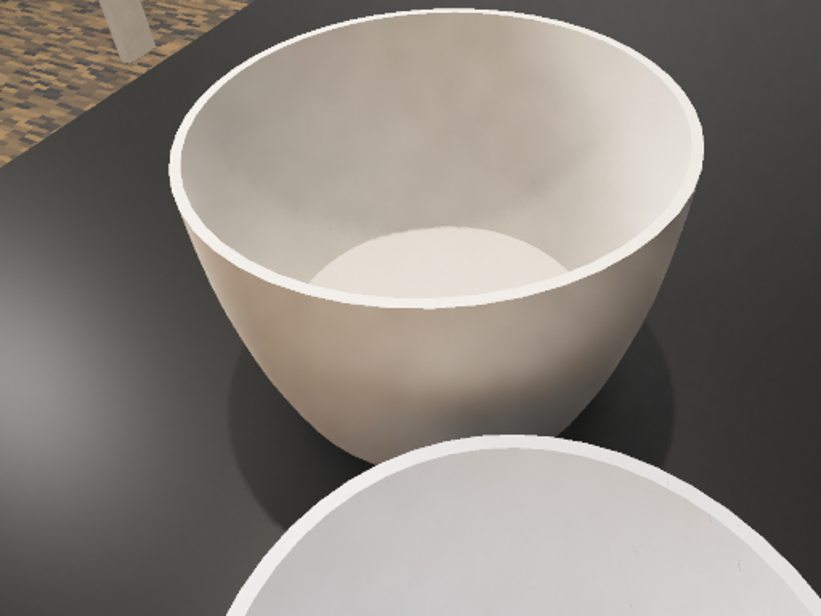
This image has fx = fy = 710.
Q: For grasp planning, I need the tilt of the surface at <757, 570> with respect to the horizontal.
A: 60 degrees
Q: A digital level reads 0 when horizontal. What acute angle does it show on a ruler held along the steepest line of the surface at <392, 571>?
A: 57 degrees
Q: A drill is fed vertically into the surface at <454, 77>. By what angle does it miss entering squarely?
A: 86 degrees
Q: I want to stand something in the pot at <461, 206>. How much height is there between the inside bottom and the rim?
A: 4.0 inches
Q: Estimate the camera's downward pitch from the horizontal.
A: 46 degrees
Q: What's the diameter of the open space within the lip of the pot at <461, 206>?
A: 6.5 inches
